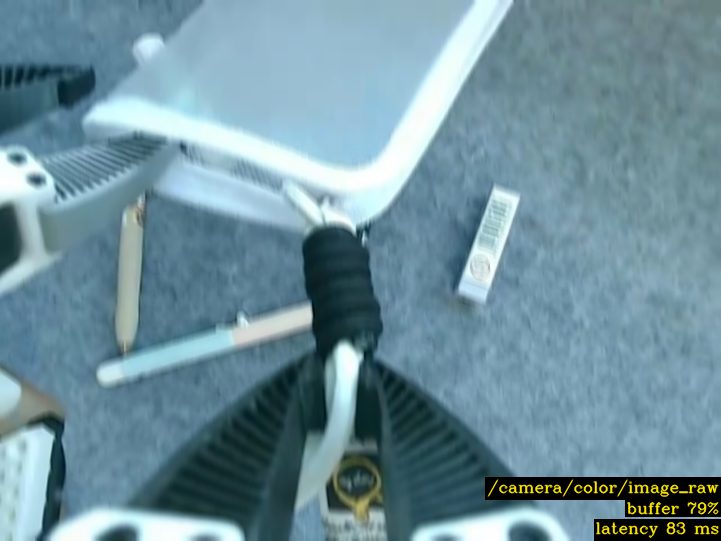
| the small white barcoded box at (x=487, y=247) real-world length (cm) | 6.1 |
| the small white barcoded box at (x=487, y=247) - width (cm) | 1.6 |
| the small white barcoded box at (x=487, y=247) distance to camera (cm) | 26.3 |
